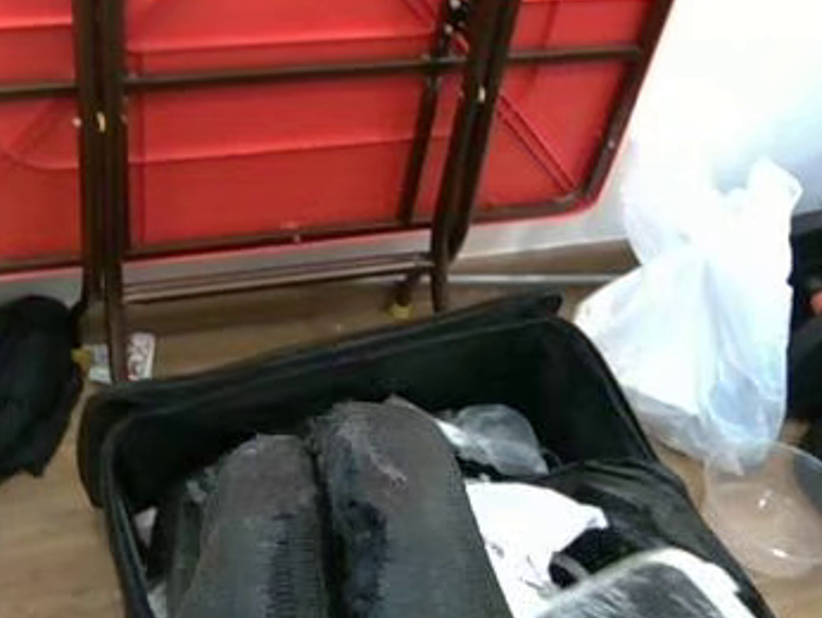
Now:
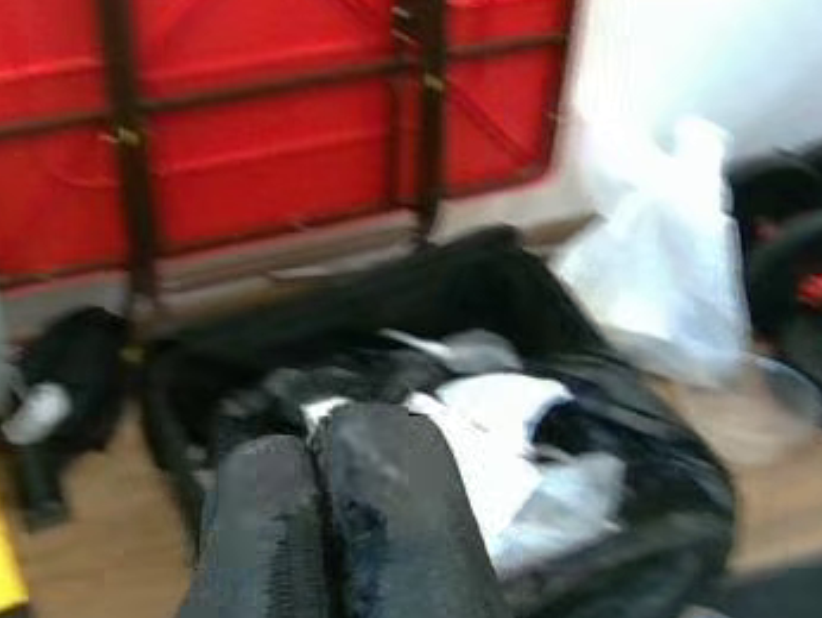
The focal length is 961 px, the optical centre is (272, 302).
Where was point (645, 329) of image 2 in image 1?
[671, 399]
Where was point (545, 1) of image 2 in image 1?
[626, 6]
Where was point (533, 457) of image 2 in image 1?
[548, 584]
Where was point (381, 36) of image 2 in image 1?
[425, 26]
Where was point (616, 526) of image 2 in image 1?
out of view
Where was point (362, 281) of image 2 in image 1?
[371, 342]
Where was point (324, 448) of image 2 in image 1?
on the gripper
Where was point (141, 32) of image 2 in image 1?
out of view
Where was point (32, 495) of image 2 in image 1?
out of view
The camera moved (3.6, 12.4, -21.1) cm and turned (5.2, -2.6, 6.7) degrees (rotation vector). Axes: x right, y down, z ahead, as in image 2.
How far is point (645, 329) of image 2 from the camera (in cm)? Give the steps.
Match in image 1: (671, 399)
Lens distortion: small
Corrected for the turn = (671, 399) rotated by (-5.2, 2.6, -6.7) degrees = (742, 439)
Shift in y = 439 - 329 = 110 px
Pixels from centre = 439 - 302 = 137 px
Depth = (focal length · move down - pixels from centre · move ahead) / shift = (961 · 12.4 - 137 · (-21.1)) / 110 = (11916.4 - (-2890.7)) / 110 = 14807.1 / 110 = 134.6 cm
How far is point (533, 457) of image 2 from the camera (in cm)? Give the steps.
Match in image 1: (548, 584)
Lens distortion: small
Corrected for the turn = (548, 584) rotated by (-5.2, 2.6, -6.7) degrees = (643, 648)
Shift in y = 648 - 457 = 191 px
Pixels from centre = 648 - 302 = 346 px
Depth = (focal length · move down - pixels from centre · move ahead) / shift = (961 · 12.4 - 346 · (-21.1)) / 191 = (11916.4 - (-7300.6)) / 191 = 19217 / 191 = 100.6 cm
